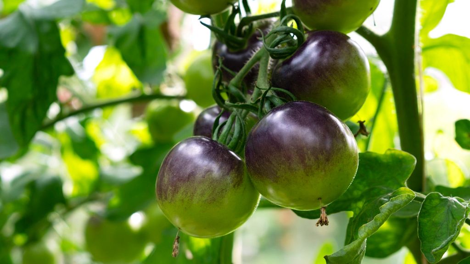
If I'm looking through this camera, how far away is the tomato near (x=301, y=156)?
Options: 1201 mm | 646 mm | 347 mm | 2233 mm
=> 347 mm
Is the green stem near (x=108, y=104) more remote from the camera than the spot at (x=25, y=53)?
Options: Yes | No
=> Yes
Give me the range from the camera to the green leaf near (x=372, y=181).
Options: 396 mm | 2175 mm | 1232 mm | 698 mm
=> 396 mm
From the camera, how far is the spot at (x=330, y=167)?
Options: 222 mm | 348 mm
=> 348 mm
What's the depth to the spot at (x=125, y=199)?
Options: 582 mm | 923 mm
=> 582 mm
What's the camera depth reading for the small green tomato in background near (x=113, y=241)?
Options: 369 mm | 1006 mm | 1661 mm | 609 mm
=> 609 mm
